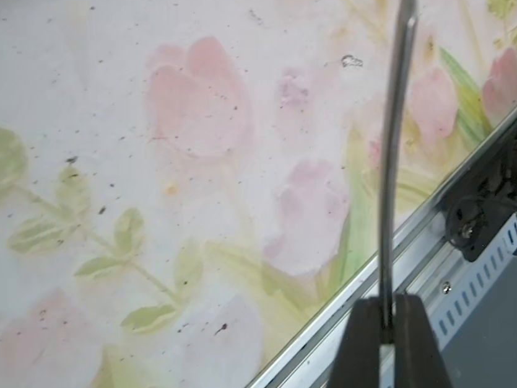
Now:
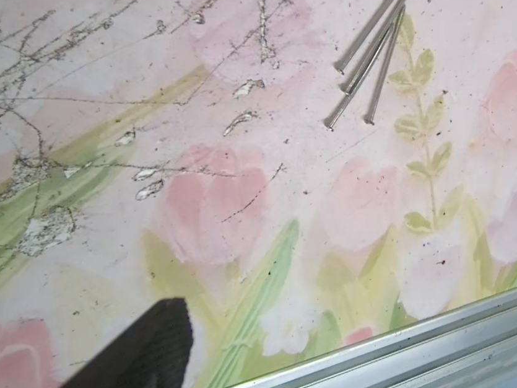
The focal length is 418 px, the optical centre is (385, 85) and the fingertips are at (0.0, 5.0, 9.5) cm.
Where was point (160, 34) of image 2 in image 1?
out of view
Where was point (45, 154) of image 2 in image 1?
out of view
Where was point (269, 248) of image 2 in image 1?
out of view
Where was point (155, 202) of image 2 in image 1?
out of view
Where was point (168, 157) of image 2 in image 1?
out of view
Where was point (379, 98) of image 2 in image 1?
out of view
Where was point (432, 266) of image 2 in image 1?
[211, 341]
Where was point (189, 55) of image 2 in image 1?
out of view
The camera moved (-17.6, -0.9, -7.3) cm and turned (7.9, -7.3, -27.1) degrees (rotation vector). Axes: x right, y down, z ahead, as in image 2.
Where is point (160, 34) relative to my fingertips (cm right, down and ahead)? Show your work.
Match in image 1: out of view, so can't triangulate
Depth ≈ 21.4 cm
Right of the camera ≈ -11.5 cm
Down from the camera ≈ -2.4 cm
Offset = (right, down, depth) - fingertips = (-11.5, -2.4, 21.4) - (0.0, 5.0, 9.5) = (-11.5, -7.4, 11.9) cm
Between the fingers? no
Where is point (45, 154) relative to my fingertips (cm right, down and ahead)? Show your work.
Match in image 1: out of view, so can't triangulate
Depth ≈ 20.5 cm
Right of the camera ≈ -16.7 cm
Down from the camera ≈ 3.2 cm
Offset = (right, down, depth) - fingertips = (-16.7, 3.2, 20.5) - (0.0, 5.0, 9.5) = (-16.7, -1.8, 11.0) cm
Between the fingers? no
